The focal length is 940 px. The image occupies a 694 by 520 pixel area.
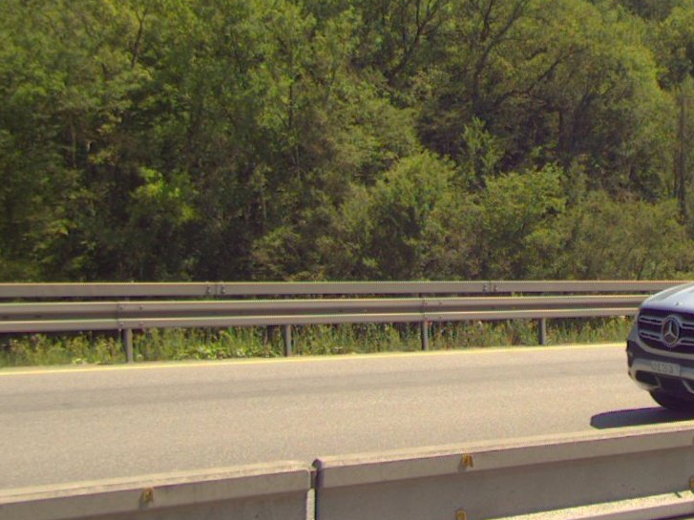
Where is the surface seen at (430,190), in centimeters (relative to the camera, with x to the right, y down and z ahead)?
(460, -364, 5130)

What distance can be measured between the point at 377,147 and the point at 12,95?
21096mm

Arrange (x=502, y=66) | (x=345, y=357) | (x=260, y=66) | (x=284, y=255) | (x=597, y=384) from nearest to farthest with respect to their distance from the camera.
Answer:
(x=597, y=384) < (x=345, y=357) < (x=260, y=66) < (x=284, y=255) < (x=502, y=66)

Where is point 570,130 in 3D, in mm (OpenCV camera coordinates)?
(15572, -8673, 63793)

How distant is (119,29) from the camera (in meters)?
64.0

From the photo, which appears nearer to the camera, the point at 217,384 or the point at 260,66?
the point at 217,384

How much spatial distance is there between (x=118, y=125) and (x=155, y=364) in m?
57.4

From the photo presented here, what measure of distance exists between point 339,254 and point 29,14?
26.1 metres

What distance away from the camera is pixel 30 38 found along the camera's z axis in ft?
186

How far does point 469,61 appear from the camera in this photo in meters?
65.4

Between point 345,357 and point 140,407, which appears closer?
point 140,407

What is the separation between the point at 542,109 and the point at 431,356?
212 ft

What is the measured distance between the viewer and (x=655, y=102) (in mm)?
68106

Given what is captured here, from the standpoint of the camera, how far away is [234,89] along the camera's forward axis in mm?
53897

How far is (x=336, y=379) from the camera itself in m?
9.77

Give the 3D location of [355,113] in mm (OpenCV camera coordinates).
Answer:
(713, -9326, 62491)

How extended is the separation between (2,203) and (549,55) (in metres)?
36.3

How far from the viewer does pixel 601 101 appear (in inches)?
2504

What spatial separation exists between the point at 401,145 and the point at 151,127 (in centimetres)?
1535

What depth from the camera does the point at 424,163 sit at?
53.6 meters

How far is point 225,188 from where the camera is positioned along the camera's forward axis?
60.5 meters

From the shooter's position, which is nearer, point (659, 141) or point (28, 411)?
point (28, 411)

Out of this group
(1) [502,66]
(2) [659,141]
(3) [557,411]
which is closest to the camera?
(3) [557,411]
